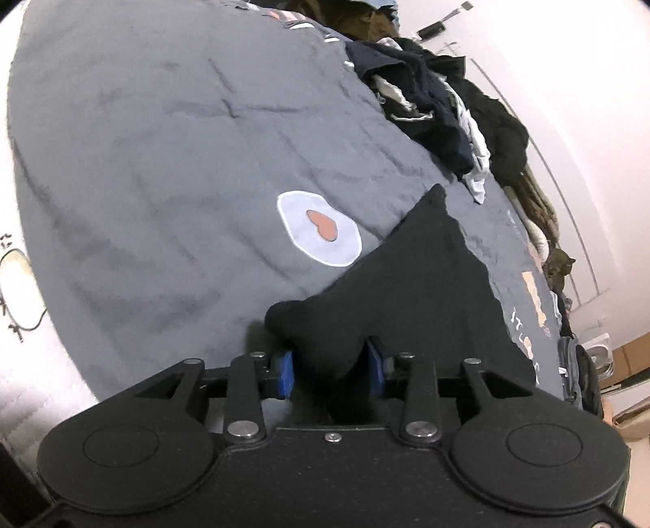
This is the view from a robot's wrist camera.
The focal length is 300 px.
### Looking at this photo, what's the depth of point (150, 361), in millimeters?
Roughly 108 millimeters

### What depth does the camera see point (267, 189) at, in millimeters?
Roughly 187 millimeters

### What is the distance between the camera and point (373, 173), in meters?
Roughly 0.301 meters

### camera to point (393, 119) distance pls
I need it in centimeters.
Roughly 45.1 centimeters

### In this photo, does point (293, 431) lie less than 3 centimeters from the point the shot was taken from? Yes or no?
No

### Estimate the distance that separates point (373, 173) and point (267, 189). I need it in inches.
Roughly 5.9 inches

